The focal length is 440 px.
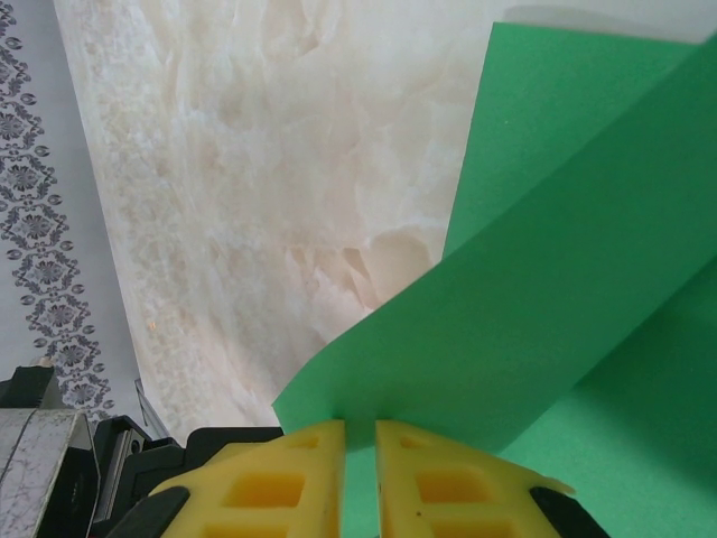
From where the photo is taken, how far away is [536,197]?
78 millimetres

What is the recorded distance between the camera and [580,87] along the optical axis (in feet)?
0.25

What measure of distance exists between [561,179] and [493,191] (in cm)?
2.0

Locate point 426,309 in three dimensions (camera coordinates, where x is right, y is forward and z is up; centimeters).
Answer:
(1.3, 8.8, -0.7)

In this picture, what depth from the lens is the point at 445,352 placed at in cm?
8.7

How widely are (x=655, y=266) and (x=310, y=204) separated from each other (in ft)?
0.37

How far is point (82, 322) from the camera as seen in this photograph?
0.58 m

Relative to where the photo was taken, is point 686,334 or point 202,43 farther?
point 202,43

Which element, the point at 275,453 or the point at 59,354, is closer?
the point at 275,453

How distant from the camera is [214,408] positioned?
32.9 centimetres

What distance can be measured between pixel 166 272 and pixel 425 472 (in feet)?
1.06

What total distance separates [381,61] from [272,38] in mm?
58

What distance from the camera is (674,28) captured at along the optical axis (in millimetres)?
67

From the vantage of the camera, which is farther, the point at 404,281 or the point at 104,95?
the point at 104,95

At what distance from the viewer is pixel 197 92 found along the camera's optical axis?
0.705 ft

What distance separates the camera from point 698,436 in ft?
0.25

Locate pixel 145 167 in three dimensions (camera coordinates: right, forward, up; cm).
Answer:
(-15.8, 32.3, 7.8)

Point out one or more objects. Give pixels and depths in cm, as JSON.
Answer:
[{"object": "sheet", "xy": [538, 291], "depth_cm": 8.0}]
